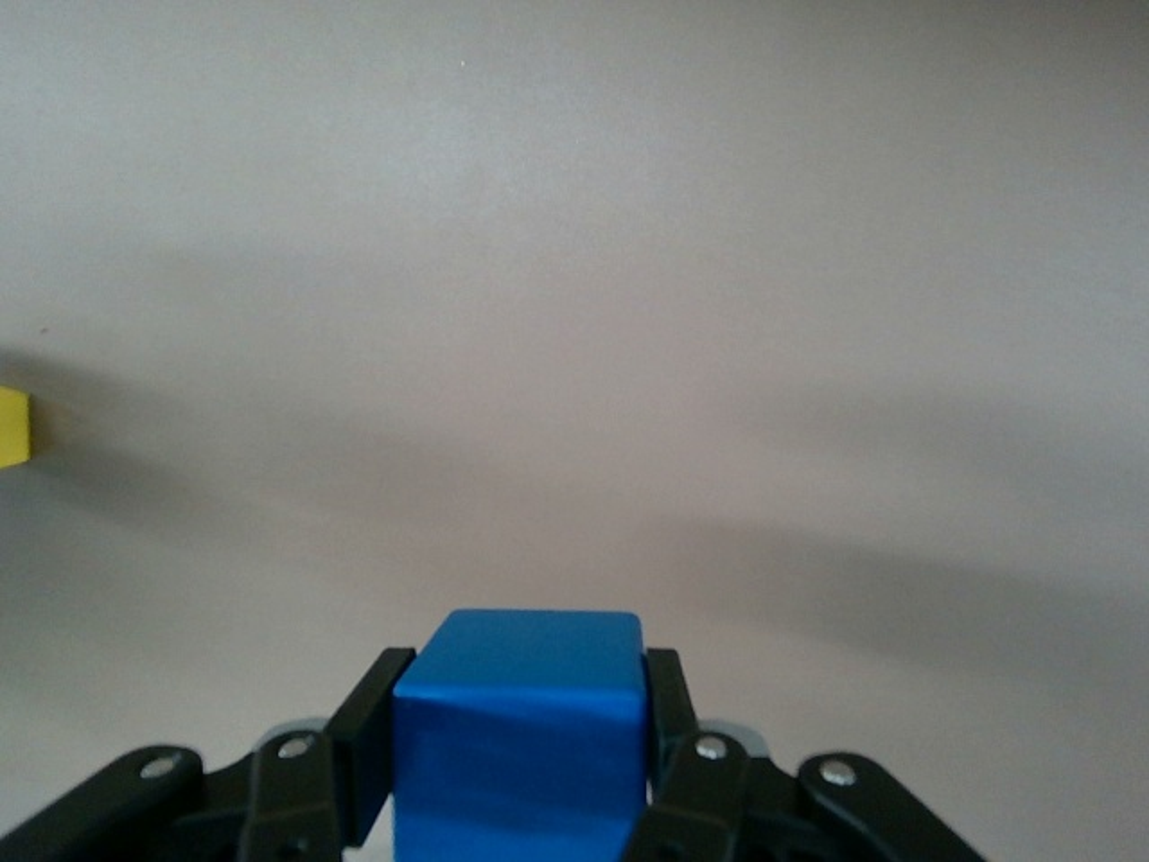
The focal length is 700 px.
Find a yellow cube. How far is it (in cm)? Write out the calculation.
Pixel: (13, 403)
Endpoints: (15, 390), (15, 464)
Apparent span = 464 - 390 = 74 px
Real span ≈ 5.1 cm
Depth = focal length * real span / apparent span = 700 * 5.1 / 74 = 48.2 cm
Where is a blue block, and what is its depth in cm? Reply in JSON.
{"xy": [521, 704], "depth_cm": 13.5}
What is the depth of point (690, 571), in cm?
39.7
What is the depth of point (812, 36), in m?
0.324
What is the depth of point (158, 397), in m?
0.448
